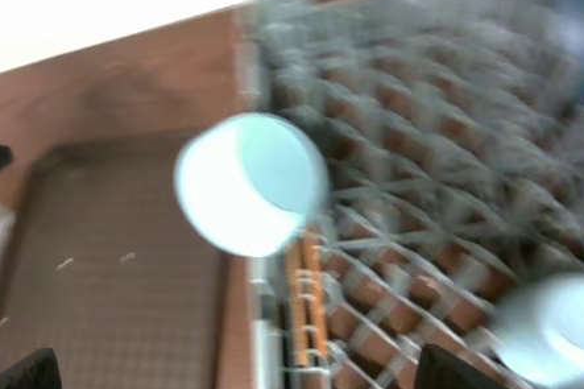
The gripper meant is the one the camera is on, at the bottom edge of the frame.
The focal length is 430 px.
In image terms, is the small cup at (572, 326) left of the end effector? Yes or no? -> No.
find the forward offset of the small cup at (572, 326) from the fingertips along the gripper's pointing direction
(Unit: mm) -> 139 millimetres more.
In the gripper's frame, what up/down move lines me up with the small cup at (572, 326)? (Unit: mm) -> Move the gripper 92 millimetres down.
